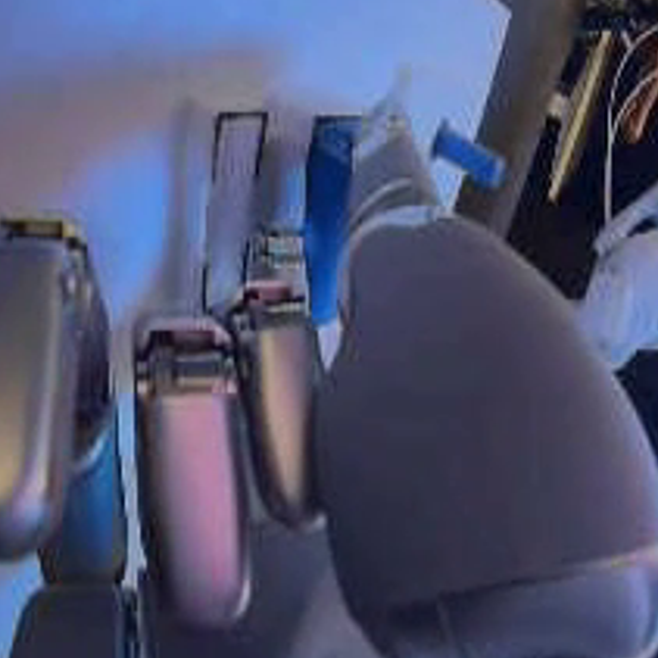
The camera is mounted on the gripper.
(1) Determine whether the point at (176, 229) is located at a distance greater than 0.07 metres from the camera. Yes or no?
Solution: Yes
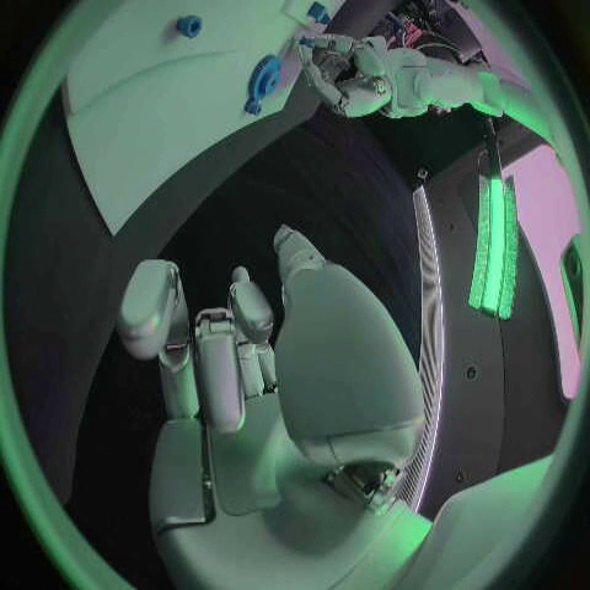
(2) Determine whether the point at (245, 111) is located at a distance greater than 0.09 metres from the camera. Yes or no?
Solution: Yes
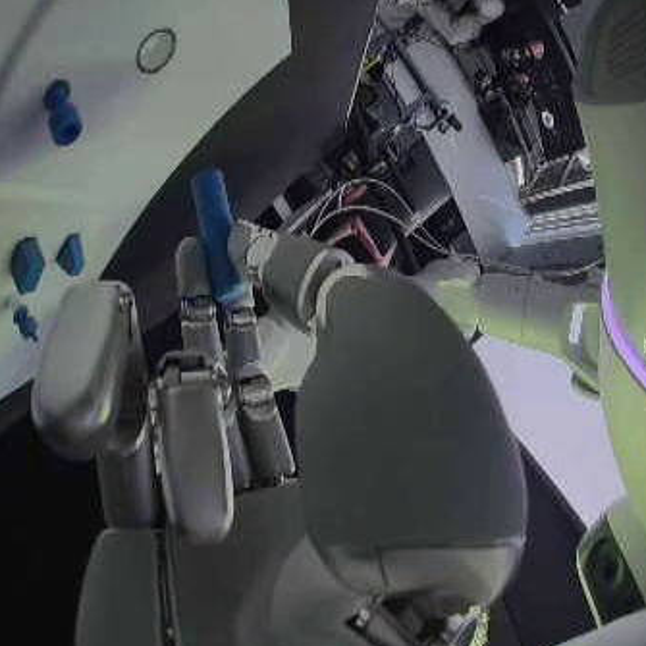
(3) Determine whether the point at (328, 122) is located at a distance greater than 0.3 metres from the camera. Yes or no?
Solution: Yes
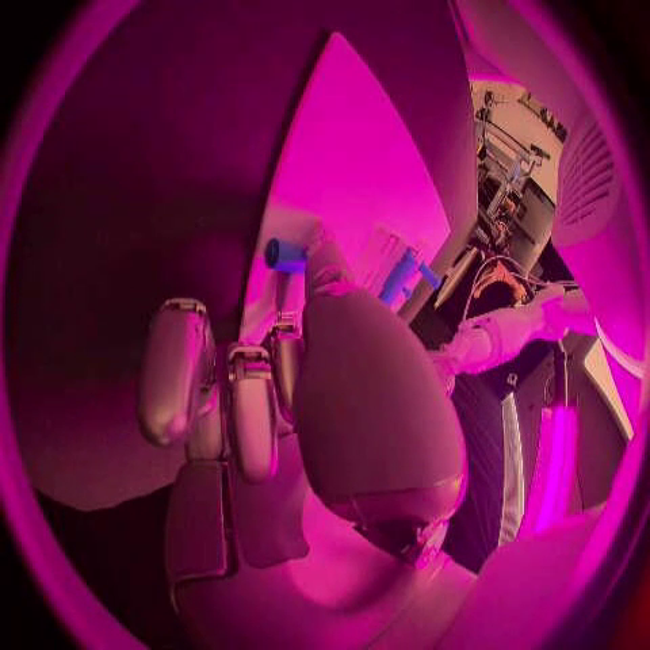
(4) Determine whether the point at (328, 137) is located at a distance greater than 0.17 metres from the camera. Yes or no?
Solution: No
